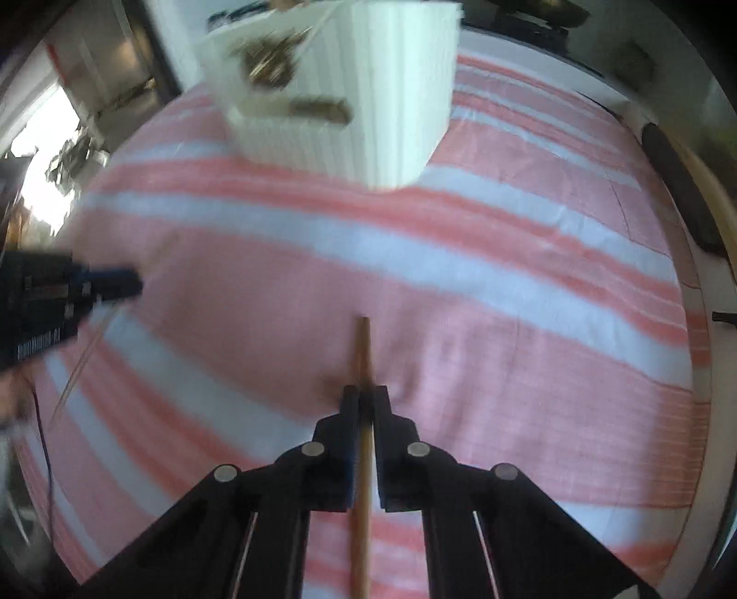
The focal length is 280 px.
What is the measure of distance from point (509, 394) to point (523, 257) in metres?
0.08

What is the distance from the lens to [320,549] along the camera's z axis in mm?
103

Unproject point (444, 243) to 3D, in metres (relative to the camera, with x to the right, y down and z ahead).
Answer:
(0.047, -0.044, 0.157)

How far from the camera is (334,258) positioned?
0.16 meters

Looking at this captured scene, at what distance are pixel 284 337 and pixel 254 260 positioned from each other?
0.06 meters

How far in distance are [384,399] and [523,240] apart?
13.1 centimetres

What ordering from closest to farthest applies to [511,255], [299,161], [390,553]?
[390,553]
[511,255]
[299,161]

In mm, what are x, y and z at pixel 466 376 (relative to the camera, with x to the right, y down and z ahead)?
(50, 28, 130)

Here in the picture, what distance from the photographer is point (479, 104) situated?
221 mm

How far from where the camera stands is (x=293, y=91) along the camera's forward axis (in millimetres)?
119

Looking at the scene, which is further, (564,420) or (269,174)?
(269,174)

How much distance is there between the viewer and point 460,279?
5.85 inches

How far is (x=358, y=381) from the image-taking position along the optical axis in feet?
0.43

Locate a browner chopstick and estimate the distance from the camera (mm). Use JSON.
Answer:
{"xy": [362, 349], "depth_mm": 138}

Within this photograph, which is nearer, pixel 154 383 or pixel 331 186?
pixel 154 383

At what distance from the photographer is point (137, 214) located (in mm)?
203

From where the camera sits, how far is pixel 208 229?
17.9cm

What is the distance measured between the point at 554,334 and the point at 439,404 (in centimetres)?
7.8
